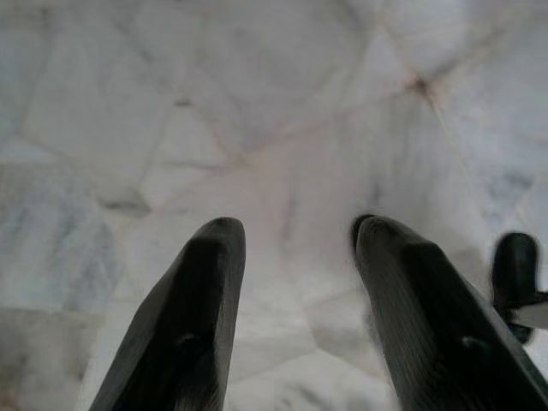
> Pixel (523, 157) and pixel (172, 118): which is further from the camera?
pixel (172, 118)
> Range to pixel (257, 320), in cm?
about 69.8 centimeters
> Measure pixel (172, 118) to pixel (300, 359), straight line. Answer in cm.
about 58.2 centimeters
